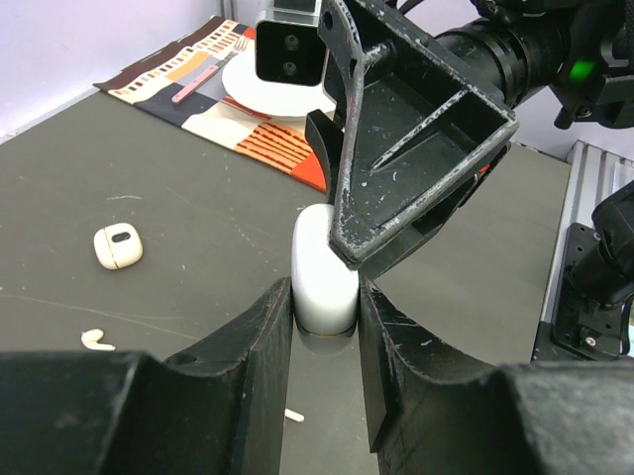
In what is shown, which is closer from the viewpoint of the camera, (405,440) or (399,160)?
(405,440)

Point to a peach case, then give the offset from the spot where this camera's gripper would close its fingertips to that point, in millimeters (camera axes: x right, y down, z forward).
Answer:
[119,245], offset (-217, -11, 260)

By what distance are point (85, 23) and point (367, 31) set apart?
1.956ft

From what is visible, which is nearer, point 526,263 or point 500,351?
point 500,351

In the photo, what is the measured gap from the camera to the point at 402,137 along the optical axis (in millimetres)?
149

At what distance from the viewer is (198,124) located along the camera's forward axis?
574mm

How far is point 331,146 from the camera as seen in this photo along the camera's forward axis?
0.213m

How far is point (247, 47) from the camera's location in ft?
2.363

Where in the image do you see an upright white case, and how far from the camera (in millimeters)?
(319,282), 125 millimeters

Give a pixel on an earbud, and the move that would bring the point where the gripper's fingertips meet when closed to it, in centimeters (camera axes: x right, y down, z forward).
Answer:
(96,340), offset (-21.5, 7.9, 21.5)

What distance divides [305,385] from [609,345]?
0.330m

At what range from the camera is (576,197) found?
570 millimetres

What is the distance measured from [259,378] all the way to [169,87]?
0.660m

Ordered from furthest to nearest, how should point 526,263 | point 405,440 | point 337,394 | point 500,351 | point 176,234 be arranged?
point 526,263, point 176,234, point 500,351, point 337,394, point 405,440

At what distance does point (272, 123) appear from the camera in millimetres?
588

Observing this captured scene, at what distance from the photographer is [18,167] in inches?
19.32

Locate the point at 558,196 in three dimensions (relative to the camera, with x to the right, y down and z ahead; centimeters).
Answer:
(35.0, -6.2, 56.9)

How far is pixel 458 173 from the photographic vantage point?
0.138 metres

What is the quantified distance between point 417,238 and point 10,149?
0.570 meters

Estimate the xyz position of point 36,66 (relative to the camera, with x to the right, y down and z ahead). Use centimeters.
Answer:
(-40.0, -24.0, 53.5)
